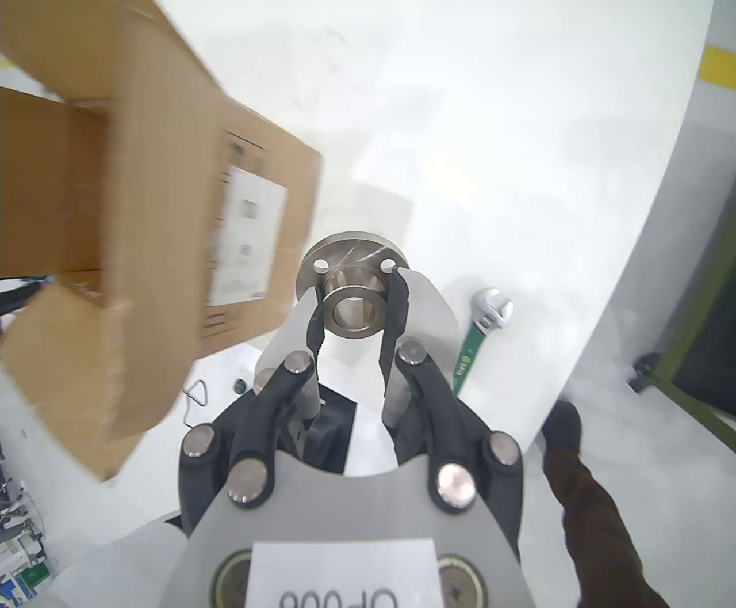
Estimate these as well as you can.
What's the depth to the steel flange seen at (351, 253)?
0.124 metres
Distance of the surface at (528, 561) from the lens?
0.899 metres
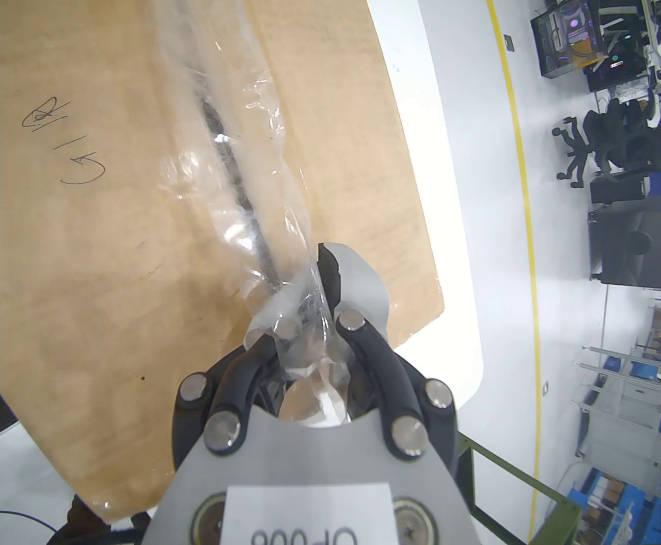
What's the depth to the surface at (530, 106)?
1.778 metres
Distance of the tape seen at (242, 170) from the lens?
0.117 metres
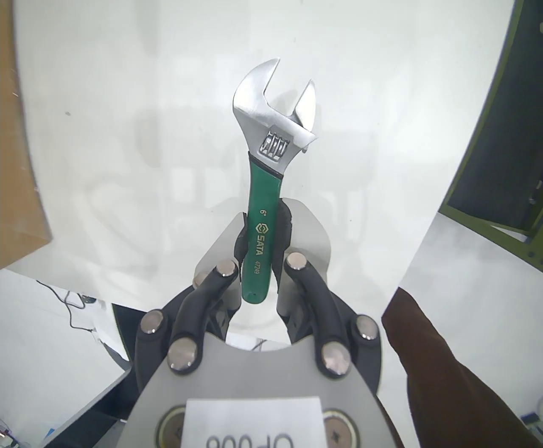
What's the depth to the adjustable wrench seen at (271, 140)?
0.105 metres
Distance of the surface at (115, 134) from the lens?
0.152 metres
